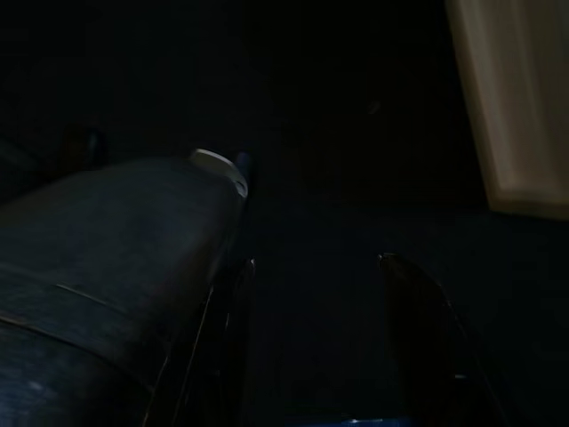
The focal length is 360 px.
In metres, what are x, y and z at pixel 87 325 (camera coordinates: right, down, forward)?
(-0.046, 0.027, 0.085)

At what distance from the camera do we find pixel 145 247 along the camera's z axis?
0.12 meters

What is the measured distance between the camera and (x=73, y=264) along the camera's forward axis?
0.314ft

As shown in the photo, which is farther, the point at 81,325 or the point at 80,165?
the point at 80,165

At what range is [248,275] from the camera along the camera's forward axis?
0.09m

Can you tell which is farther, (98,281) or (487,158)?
(487,158)

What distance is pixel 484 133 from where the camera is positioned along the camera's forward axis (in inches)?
22.37

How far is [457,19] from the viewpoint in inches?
20.46

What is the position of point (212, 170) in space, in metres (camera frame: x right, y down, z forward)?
(-0.040, -0.023, 0.203)

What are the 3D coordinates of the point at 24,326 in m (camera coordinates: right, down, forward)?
(-0.056, 0.025, 0.078)

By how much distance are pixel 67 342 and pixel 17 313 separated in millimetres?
12

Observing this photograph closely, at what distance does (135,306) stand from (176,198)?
6.0 centimetres

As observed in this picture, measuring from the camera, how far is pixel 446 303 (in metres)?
0.08

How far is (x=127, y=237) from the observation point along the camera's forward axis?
0.372 feet

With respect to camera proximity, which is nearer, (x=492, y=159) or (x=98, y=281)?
(x=98, y=281)

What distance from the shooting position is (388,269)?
0.10 meters

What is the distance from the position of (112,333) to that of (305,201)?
588mm

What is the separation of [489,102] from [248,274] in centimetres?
56.3

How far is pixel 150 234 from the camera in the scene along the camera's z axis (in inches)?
4.76

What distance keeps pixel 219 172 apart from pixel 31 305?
0.13 m

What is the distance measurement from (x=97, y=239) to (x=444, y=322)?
0.10 m
